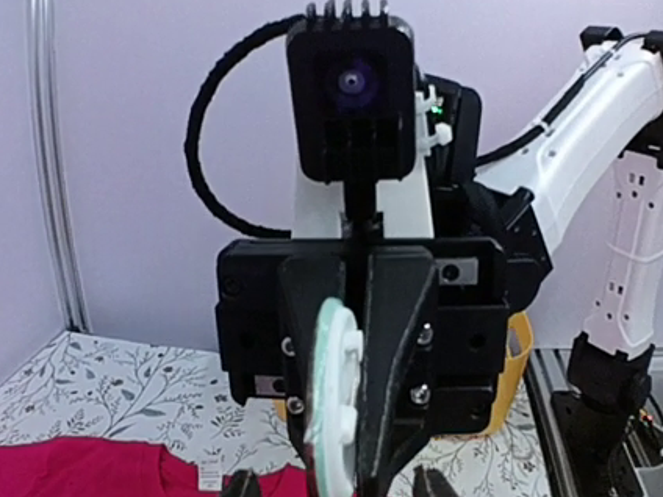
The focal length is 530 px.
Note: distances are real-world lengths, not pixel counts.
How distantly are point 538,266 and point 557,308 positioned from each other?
50.8 cm

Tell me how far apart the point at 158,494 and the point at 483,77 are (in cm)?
60.2

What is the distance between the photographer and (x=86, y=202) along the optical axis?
781 millimetres

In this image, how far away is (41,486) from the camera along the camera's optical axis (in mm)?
466

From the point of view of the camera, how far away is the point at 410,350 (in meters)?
0.14

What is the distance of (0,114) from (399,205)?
0.69 meters

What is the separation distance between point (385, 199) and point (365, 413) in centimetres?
8.5

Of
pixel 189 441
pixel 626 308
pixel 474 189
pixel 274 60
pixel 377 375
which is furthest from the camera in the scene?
pixel 274 60

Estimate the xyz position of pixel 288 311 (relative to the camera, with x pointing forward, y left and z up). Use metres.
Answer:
(0.146, 0.012, -0.017)

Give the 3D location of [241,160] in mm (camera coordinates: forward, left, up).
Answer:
(715, 123, 120)

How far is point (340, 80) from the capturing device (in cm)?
14.1

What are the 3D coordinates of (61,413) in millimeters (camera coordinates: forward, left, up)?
(595, 339, -211)

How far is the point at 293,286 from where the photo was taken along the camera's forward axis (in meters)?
0.15

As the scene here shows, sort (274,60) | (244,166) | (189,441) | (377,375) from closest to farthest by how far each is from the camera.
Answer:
1. (377,375)
2. (189,441)
3. (274,60)
4. (244,166)

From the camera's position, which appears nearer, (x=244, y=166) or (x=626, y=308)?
(x=626, y=308)

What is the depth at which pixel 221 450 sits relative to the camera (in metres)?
0.56

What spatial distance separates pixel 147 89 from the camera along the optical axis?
702 mm

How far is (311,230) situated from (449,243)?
47 millimetres

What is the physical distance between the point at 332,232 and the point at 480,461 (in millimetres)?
454

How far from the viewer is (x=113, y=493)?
0.47 metres

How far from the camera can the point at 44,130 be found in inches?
28.61

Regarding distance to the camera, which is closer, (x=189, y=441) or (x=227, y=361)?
(x=227, y=361)

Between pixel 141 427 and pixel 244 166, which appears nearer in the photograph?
pixel 141 427
